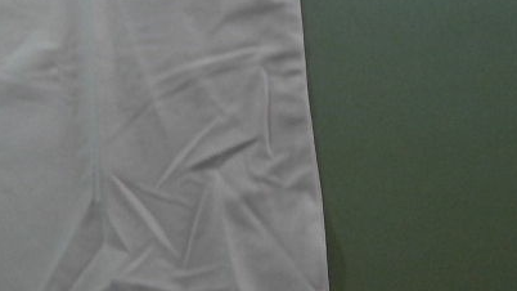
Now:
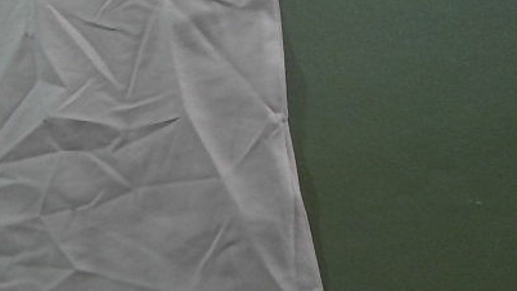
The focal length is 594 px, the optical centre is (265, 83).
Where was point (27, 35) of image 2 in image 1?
[94, 201]
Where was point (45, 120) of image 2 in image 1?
[111, 282]
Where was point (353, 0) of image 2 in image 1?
[386, 187]
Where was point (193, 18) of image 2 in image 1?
[243, 195]
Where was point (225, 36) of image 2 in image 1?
[271, 214]
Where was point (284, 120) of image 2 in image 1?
out of view
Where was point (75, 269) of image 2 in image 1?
out of view
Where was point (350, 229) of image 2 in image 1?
out of view
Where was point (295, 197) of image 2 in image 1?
out of view
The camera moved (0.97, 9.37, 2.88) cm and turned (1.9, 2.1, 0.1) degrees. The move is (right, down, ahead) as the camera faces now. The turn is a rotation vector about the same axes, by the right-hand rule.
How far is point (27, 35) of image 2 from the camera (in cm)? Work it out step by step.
In image 1: (94, 201)
Lens distortion: small
Corrected for the turn = (94, 201) rotated by (-1.9, -2.1, -0.1) degrees = (69, 223)
Shift in y = 223 − 35 = 188 px
Pixels from centre = 223 − 83 = 140 px
Depth = (focal length × move down − pixels from centre × move ahead) / shift = (594 × 9.37 − 140 × 2.88) / 188 = (5565.78 − 403.2) / 188 = 5162.58 / 188 = 27.5 cm
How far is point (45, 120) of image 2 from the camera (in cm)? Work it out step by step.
In image 1: (111, 282)
Lens distortion: small
Corrected for the turn = (111, 282) rotated by (-1.9, -2.1, -0.1) degrees = (86, 307)
Shift in y = 307 − 120 = 187 px
Pixels from centre = 307 − 83 = 224 px
Depth = (focal length × move down − pixels from centre × move ahead) / shift = (594 × 9.37 − 224 × 2.88) / 187 = (5565.78 − 645.12) / 187 = 4920.66 / 187 = 26.3 cm
